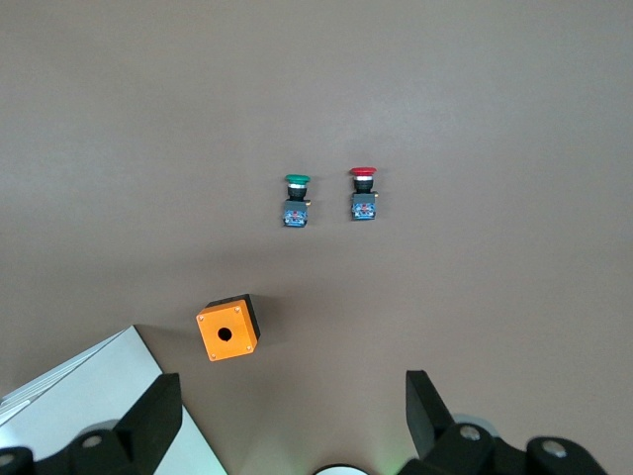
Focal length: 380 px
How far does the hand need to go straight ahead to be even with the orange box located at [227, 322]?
41.2 centimeters

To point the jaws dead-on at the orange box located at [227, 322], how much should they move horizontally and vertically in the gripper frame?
12.4 centimeters to the left, 11.6 centimeters down

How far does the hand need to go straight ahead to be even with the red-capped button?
42.6 centimeters

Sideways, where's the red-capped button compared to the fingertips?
7.9 centimeters to the right

